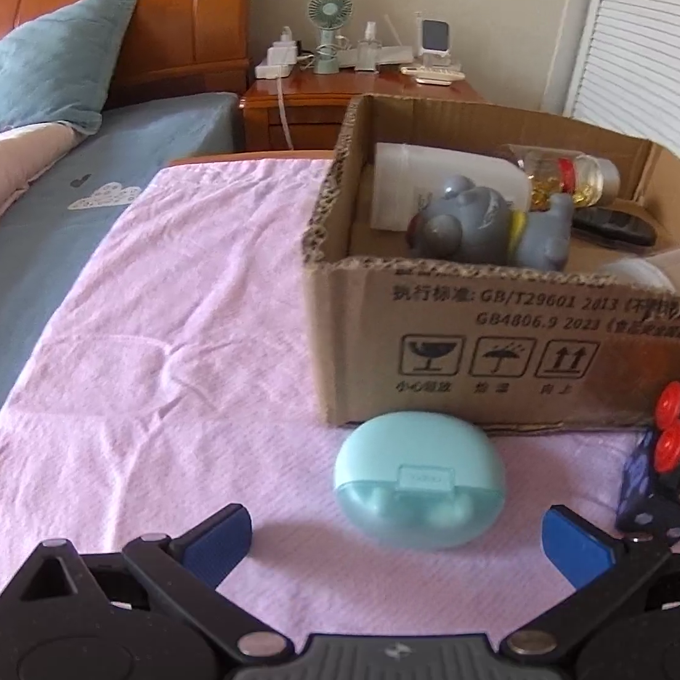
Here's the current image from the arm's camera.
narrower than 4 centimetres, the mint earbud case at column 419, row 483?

No.

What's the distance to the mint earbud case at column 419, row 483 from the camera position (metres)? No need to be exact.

Close to 0.14 metres.

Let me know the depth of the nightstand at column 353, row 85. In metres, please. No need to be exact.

0.74 metres or so.

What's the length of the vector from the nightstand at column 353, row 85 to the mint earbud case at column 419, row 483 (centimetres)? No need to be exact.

roughly 88 centimetres

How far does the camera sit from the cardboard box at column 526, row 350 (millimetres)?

Its depth is about 147 millimetres.

